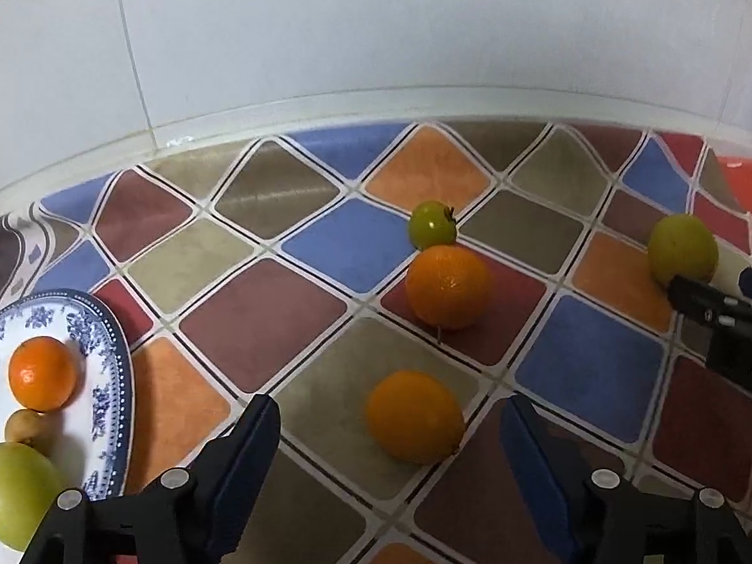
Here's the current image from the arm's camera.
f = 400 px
<question>If I drag the yellow-green fruit at x=681, y=246 straight toward the small orange fruit at x=413, y=414, which way does it move in the image, left or right?</question>
<answer>left</answer>
<question>If I poke the left side of the small orange fruit at x=413, y=414, as seen in the image, does it move closer to the yellow-green fruit at x=681, y=246?</question>
<answer>yes</answer>
<question>Were the photo printed and hung upside down on a wall, which of the small orange fruit at x=413, y=414 or the yellow-green fruit at x=681, y=246 would be seen nearer the floor?</question>
<answer>the yellow-green fruit</answer>
